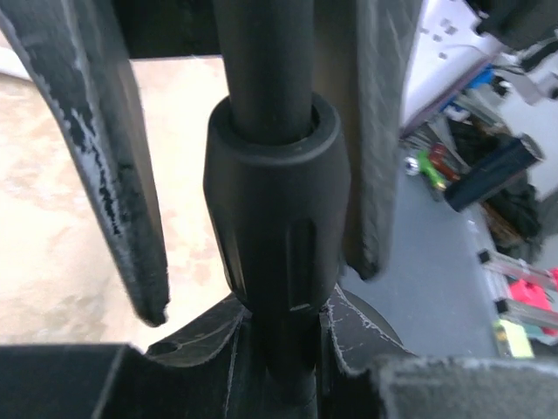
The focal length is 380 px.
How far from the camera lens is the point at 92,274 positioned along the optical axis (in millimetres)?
385

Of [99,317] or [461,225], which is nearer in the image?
[99,317]

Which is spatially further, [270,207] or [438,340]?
[438,340]

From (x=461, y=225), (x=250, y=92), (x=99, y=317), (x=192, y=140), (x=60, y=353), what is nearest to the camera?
(x=60, y=353)

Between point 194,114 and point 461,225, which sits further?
point 461,225

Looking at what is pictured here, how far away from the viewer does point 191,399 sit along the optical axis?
0.049m

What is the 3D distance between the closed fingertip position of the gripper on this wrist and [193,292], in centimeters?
30.4

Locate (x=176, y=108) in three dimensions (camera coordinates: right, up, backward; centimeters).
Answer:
(-14.8, 14.7, -56.5)

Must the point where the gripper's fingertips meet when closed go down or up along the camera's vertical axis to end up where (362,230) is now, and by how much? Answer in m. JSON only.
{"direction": "up", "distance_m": 0.021}

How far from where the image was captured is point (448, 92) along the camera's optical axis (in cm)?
38.1

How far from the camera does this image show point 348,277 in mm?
551

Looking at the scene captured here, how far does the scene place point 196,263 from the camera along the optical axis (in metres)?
0.448

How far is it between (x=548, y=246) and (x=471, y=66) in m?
1.907

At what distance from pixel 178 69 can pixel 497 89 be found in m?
1.135

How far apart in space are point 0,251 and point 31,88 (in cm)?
20.9

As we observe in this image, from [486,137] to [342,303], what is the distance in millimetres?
1547

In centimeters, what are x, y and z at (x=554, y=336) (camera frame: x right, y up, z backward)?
(67.4, -31.1, -84.9)

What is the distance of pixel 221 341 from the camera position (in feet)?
0.252

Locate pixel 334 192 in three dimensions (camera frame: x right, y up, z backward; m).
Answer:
(0.010, 0.003, -0.067)

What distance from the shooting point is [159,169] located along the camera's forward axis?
0.492 meters

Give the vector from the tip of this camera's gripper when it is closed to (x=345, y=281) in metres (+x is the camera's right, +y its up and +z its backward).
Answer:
(0.093, -0.080, -0.396)

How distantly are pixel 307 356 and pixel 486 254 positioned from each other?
2.645 ft

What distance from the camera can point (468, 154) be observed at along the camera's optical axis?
1.313 m

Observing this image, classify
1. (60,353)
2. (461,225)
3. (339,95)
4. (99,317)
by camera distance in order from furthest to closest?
(461,225), (99,317), (339,95), (60,353)

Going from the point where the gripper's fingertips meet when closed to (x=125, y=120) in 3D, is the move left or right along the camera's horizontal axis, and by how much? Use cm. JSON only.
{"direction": "left", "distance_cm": 3.1}

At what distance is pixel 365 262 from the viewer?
0.270 ft

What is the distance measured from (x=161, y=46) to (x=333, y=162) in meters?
0.069
